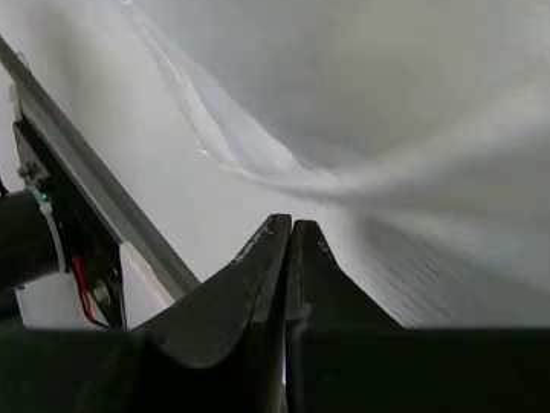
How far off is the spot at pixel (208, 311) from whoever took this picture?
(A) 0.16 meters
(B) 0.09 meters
B
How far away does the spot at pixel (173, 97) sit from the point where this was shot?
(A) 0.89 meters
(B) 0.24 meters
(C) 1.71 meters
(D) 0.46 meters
B
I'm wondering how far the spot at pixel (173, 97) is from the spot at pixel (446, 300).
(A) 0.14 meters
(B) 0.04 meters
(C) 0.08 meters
A
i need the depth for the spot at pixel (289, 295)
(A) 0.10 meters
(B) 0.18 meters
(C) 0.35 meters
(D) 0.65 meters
A
